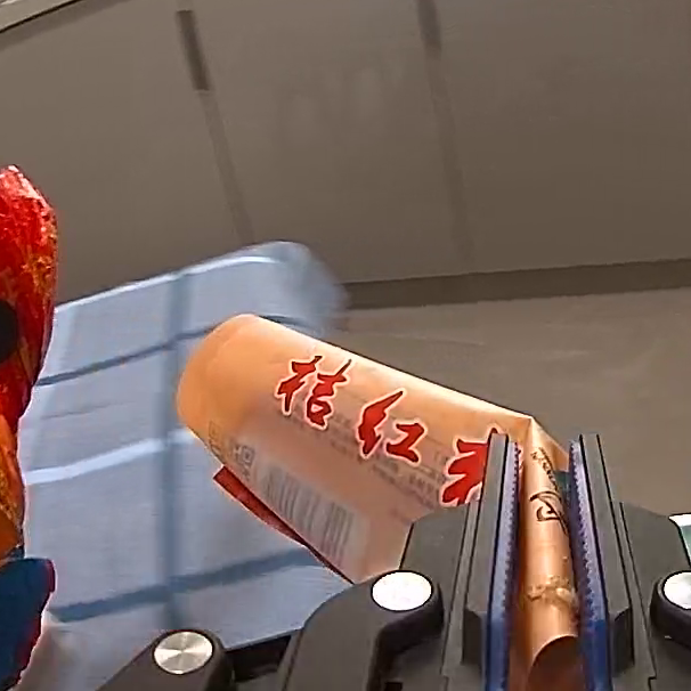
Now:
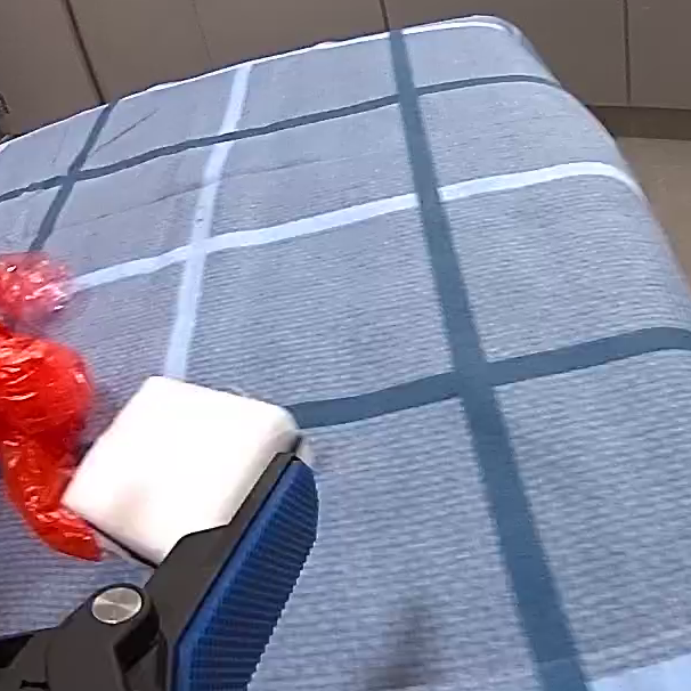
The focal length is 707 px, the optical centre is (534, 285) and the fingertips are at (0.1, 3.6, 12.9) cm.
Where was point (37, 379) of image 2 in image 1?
out of view
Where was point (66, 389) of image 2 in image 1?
out of view
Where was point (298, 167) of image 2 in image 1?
[89, 412]
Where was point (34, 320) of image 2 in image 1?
out of view
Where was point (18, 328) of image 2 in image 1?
out of view
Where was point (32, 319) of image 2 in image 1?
out of view
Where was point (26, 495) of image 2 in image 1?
out of view
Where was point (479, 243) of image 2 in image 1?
[193, 480]
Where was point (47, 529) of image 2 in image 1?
out of view
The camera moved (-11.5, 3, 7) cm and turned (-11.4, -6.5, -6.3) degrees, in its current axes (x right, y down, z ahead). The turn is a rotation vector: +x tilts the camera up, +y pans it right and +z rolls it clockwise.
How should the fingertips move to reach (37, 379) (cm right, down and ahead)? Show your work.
Match in image 1: out of view, so can't triangulate
Depth ~ 17.4 cm
Right of the camera ~ -15.1 cm
Down from the camera ~ 2.8 cm
Offset = (right, down, depth) - fingertips = (-15.1, 2.8, 17.4) - (0.1, 3.6, 12.9) = (-15.2, -0.8, 4.5) cm
Would closing now pinch that exact spot? no
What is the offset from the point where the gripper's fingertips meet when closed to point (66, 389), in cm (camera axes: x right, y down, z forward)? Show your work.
Match in image 1: out of view, so can't triangulate
Depth ~ 18.3 cm
Right of the camera ~ -14.6 cm
Down from the camera ~ 3.2 cm
Offset = (right, down, depth) - fingertips = (-14.6, 3.2, 18.3) - (0.1, 3.6, 12.9) = (-14.7, -0.4, 5.4) cm
Would closing now pinch that exact spot? no
